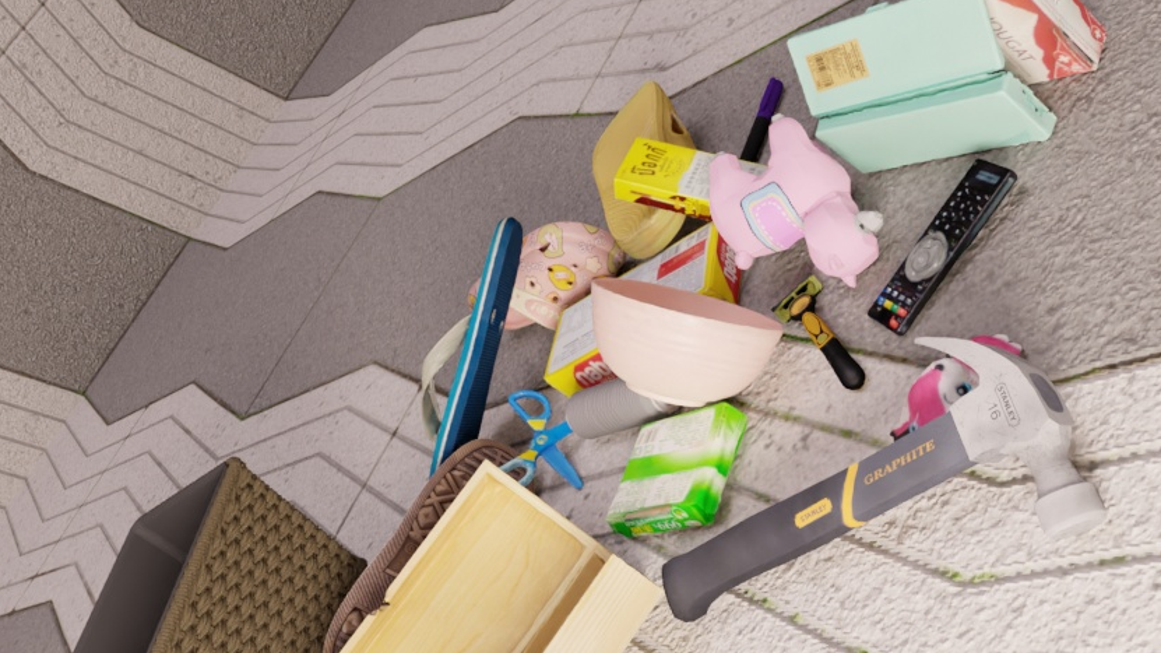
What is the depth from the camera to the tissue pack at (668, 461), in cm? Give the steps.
Opposite edges: (610, 526), (746, 416)
True size across the line of sight ≈ 13.3 cm
Apparent size = √((746 - 610)² + (526 - 416)²) = 175 px
Focal length ≈ 1280 px
Depth = focal length · true size / apparent size = 1280 · 13.3 / 175 = 97.3 cm
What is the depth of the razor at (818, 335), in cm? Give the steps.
Opposite edges: (782, 299), (864, 384)
True size across the line of sight ≈ 8.9 cm
Apparent size = √((864 - 782)² + (384 - 299)²) = 118 px
Depth = focal length · true size / apparent size = 1280 · 8.9 / 118 = 96.5 cm
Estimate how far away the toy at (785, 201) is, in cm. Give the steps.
Opposite edges: (711, 219), (882, 219)
True size across the line of sight ≈ 13.5 cm
Apparent size = 882 - 711 = 171 px
Depth = focal length · true size / apparent size = 1280 · 13.5 / 171 = 101.1 cm
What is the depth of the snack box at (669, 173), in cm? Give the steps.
Opposite edges: (613, 179), (710, 203)
True size across the line of sight ≈ 8.7 cm
Apparent size = √((710 - 613)² + (203 - 179)²) = 100 px
Depth = focal length · true size / apparent size = 1280 · 8.7 / 100 = 111.4 cm
